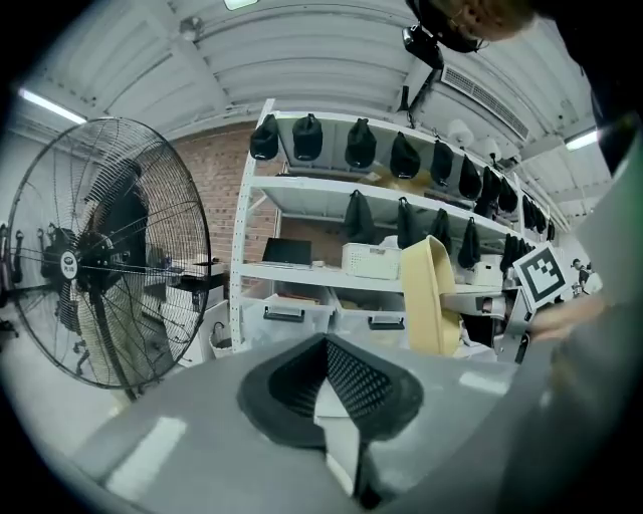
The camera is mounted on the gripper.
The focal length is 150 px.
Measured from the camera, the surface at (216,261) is 4.1 feet away.
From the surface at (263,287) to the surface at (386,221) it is 3.3 feet.
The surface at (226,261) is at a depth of 4.2 feet.
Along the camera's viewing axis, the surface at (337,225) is 4.2 feet out.
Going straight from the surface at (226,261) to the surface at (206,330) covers 2.1 feet.
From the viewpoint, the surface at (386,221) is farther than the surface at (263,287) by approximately 0.6 feet.
